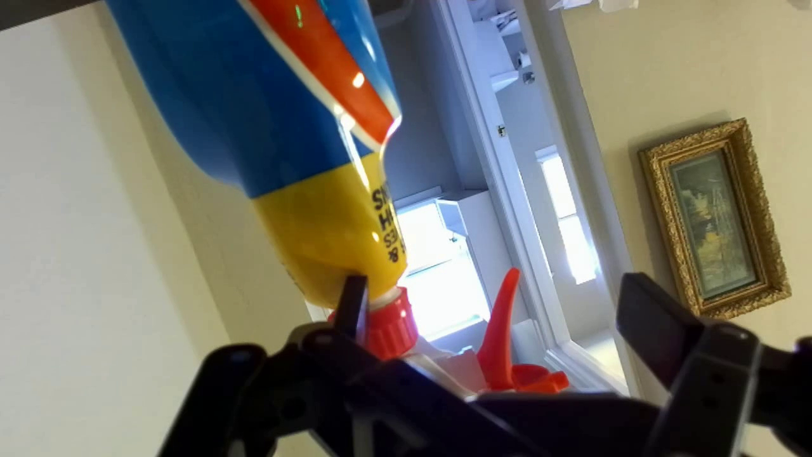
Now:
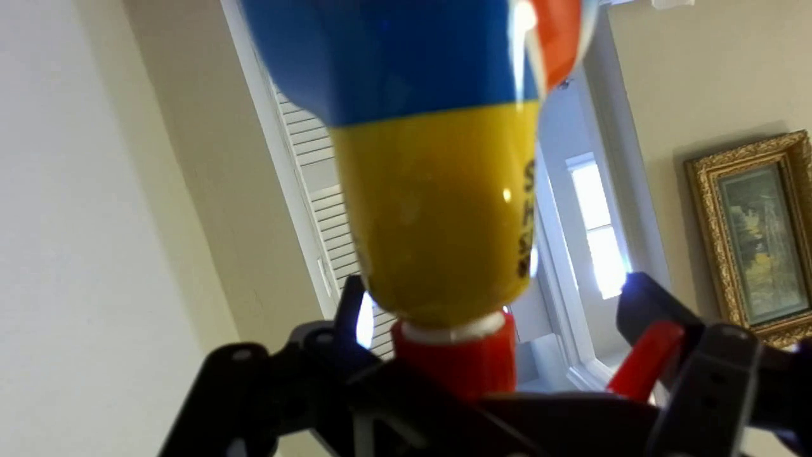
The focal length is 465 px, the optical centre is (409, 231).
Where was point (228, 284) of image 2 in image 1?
[214, 287]
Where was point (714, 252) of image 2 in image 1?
[668, 234]
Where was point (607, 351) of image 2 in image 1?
[583, 334]
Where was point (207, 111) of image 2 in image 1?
hidden
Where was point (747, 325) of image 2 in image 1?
[701, 299]
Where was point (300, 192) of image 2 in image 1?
hidden
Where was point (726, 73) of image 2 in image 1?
[671, 68]
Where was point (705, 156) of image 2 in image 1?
[656, 145]
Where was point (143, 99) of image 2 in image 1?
[122, 112]
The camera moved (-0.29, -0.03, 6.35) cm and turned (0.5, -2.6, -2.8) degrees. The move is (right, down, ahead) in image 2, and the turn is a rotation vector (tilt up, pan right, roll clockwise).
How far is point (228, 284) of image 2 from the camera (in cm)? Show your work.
Match in image 1: (214, 287)
Lens distortion: small
Without the rotation = (214, 287) rotated by (-0.5, 2.6, 2.8) degrees = (236, 281)
Disparity in x = 236 - 228 = 8 px, too small to triangulate
Depth: about 113.6 cm
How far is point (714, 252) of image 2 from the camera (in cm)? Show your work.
Match in image 1: (668, 234)
Lens distortion: small
Without the rotation = (668, 234) rotated by (-0.5, 2.6, 2.8) degrees = (696, 252)
Disparity in x = 696 - 714 = -18 px
Pixels from centre = 696 - 409 = 287 px
Depth = (focal length * move right - pixels from centre * move ahead) / disparity = (465 * (-0.29) - 287 * 6.35) / (-18) = (-134.85 - 1822.45) / (-18) = -1957.3 / (-18) = 108.7 cm
